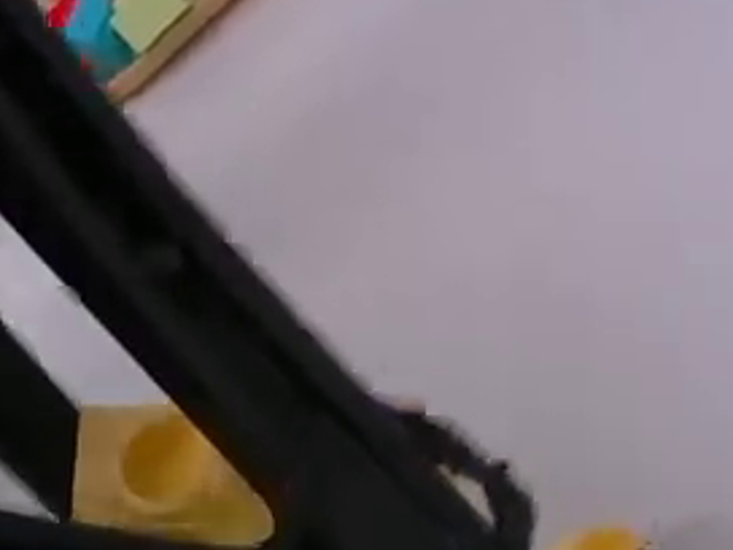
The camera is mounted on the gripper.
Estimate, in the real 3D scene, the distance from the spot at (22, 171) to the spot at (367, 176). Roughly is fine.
32 centimeters.
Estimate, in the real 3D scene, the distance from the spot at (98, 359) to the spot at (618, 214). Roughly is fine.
22 centimeters.
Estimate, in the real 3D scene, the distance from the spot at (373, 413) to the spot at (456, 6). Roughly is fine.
34 centimeters.
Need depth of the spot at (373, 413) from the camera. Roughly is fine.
7 centimeters.
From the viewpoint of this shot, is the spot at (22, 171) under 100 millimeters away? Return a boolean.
True
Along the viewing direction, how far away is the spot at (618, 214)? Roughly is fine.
32 centimeters.
